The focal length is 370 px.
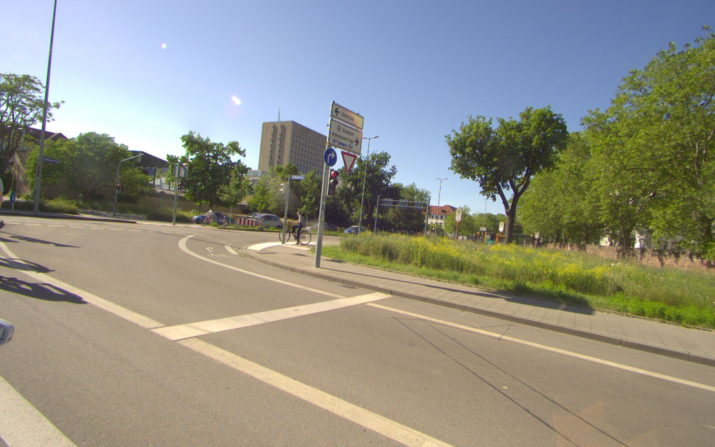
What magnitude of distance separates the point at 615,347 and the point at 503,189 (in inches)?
793

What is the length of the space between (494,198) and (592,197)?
16.9 meters

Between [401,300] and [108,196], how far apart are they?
5607 centimetres

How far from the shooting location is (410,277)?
12.3 m

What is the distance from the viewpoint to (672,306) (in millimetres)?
9242

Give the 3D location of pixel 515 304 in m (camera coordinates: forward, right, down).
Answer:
(9.53, 4.05, 1.76)

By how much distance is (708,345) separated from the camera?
290 inches

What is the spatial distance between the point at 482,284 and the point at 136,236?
1400 centimetres

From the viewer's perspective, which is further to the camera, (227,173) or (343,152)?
(227,173)

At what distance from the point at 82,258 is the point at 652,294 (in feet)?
50.7

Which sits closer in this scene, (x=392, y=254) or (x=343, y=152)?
(x=343, y=152)

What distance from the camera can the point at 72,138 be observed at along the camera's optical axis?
130 feet

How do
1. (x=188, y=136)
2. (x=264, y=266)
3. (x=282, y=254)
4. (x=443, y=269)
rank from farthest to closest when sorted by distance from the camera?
(x=188, y=136)
(x=282, y=254)
(x=443, y=269)
(x=264, y=266)

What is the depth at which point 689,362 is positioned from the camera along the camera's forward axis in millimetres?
6509

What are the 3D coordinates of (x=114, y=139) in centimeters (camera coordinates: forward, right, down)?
(4343, -2885, -1067)

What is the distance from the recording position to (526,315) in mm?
8365

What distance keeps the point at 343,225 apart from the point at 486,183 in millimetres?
54610

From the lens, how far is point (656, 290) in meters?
10.6

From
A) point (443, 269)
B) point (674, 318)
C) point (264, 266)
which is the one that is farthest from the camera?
point (443, 269)

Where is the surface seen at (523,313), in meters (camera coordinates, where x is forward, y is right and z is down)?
(8.52, 3.81, 1.79)

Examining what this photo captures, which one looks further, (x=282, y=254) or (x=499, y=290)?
(x=282, y=254)

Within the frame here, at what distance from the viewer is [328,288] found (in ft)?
31.1

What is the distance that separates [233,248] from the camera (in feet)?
52.6
